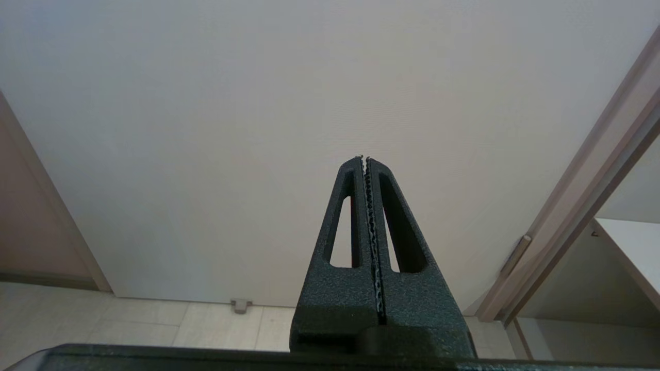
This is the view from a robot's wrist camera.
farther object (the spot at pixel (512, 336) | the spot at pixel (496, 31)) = the spot at pixel (512, 336)
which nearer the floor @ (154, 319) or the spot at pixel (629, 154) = the spot at pixel (629, 154)
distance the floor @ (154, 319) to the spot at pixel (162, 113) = 54.1 cm
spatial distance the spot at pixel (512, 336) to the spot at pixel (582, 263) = 27.5 cm
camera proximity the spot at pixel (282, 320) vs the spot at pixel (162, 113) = the spot at pixel (162, 113)
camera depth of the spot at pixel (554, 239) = 64.3 cm
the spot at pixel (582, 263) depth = 65.8 cm
